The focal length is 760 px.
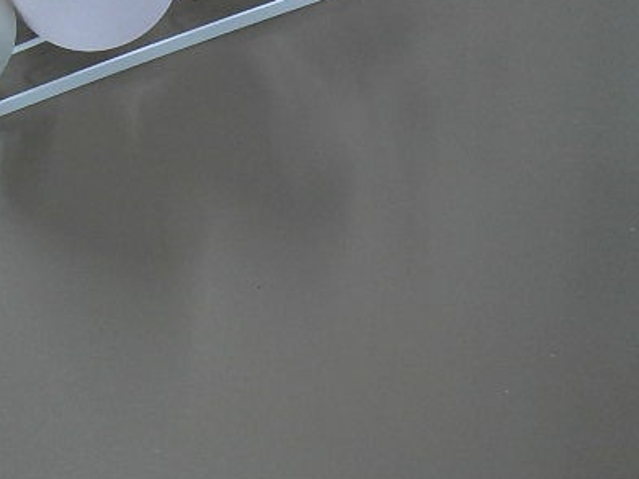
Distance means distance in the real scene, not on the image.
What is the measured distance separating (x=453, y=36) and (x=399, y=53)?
31 mm

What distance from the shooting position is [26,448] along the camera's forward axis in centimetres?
38.3

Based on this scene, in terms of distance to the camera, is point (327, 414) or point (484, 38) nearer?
point (327, 414)

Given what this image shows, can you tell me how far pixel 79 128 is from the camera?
1.357 feet

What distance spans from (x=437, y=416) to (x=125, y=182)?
207 millimetres

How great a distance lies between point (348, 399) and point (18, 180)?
0.694 feet

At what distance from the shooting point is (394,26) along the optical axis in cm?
42.8

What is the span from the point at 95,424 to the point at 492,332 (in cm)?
21.2

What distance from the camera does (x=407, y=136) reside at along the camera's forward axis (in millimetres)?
417

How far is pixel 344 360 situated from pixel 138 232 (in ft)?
0.422

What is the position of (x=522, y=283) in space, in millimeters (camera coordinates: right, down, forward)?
(107, 23, 404)

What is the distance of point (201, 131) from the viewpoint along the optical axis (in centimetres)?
41.5

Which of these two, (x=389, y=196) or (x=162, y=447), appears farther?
(x=389, y=196)

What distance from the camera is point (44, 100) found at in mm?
416

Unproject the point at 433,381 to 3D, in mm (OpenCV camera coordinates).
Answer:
(60, 74, 394)

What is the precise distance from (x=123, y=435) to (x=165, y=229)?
0.361 feet

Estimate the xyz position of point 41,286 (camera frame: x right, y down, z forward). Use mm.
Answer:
(-147, 25, 398)

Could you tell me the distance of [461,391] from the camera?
1.291 ft

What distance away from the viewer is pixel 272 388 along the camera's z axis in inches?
15.40

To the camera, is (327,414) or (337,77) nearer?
(327,414)

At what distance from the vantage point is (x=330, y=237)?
1.332 ft
